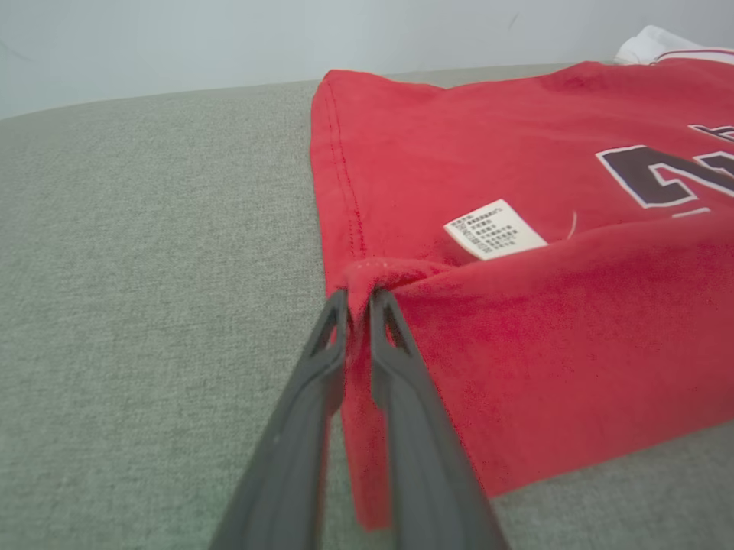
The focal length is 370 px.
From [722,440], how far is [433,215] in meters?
0.125

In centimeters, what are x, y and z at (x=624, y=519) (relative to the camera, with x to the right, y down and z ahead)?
(6.9, 6.6, 9.4)

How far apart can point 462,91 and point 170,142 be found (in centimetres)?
19.1

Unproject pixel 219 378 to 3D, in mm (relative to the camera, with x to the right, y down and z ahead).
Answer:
(-48, 34, 116)

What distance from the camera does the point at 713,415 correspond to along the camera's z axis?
0.368 ft

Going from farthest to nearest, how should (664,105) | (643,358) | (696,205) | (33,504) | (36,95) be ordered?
1. (36,95)
2. (664,105)
3. (696,205)
4. (643,358)
5. (33,504)

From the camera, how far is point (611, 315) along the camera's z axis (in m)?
0.128

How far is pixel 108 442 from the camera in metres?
0.103

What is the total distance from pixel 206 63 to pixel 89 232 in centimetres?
33.8

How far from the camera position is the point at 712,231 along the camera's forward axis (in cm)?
14.1

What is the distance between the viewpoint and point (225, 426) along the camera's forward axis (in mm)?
106

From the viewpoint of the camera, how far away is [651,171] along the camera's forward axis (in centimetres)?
18.2

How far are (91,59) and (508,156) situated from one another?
0.457 meters

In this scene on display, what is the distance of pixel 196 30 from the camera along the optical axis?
1.272 feet

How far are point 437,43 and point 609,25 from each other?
220 millimetres

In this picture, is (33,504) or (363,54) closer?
(33,504)

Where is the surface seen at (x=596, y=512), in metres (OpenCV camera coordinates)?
(0.062, 0.064, 0.095)

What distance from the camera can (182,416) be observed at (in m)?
0.108

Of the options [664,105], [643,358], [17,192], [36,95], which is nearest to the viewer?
[643,358]

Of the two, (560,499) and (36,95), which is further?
(36,95)

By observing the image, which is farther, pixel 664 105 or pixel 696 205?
pixel 664 105

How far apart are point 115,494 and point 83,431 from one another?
0.024 meters

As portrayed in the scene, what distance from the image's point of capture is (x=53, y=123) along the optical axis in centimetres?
25.4
